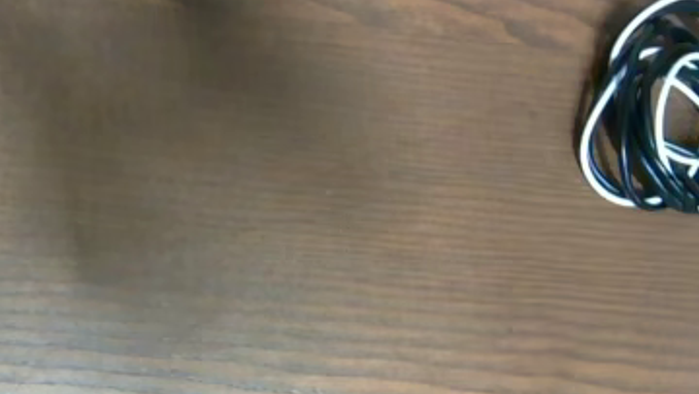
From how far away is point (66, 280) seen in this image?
25.0cm

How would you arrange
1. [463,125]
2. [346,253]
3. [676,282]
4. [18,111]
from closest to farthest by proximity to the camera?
[18,111]
[346,253]
[463,125]
[676,282]

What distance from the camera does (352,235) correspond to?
0.965 feet

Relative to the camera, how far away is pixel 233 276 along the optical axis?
10.75 inches

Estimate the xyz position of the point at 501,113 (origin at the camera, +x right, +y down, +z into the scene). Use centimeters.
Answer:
(7.4, -4.1, 32.9)

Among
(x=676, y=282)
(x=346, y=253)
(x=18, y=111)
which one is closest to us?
(x=18, y=111)

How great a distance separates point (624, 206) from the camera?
344 mm

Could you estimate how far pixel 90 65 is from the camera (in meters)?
0.267

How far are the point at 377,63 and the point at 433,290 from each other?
0.366ft

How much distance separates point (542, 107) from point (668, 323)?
5.07 inches

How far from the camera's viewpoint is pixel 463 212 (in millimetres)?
314

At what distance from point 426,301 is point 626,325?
0.109 metres

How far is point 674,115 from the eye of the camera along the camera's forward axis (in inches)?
14.31

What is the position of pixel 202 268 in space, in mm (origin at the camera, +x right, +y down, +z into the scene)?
(-64, 31, 269)

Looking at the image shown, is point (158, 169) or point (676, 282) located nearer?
point (158, 169)

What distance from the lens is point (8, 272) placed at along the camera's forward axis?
0.797 feet

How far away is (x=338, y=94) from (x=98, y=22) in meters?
0.113

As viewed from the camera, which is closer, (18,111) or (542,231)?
(18,111)

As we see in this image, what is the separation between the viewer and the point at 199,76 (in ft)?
0.926

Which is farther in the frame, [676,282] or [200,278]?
[676,282]

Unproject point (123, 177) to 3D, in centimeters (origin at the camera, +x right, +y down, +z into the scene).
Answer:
(-9.8, -0.9, 26.4)

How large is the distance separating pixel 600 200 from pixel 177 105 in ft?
0.713

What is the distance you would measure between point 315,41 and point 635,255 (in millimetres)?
196
